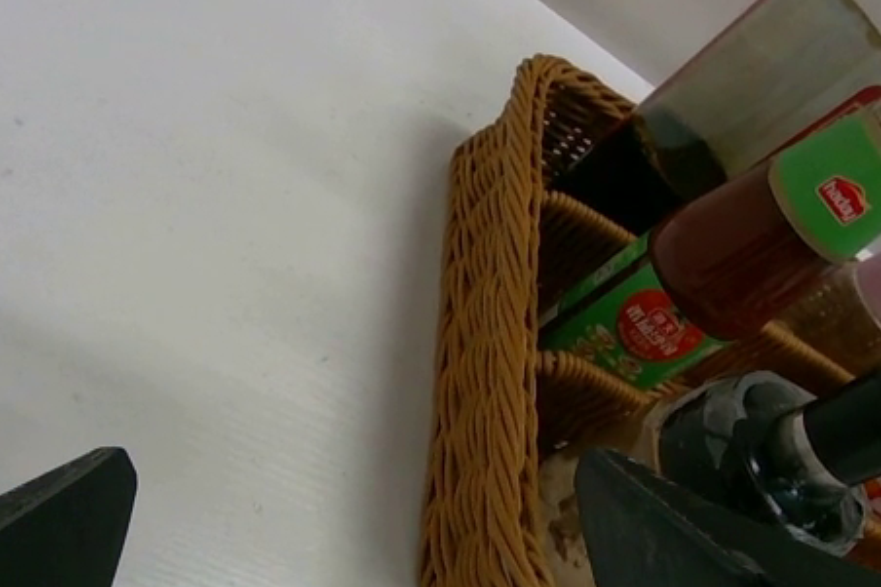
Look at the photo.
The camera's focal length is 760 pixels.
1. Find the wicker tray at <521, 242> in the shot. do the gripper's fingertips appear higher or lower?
Lower
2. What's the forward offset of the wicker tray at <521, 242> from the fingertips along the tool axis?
Approximately 0.138 meters
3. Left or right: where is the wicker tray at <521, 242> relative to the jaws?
Right
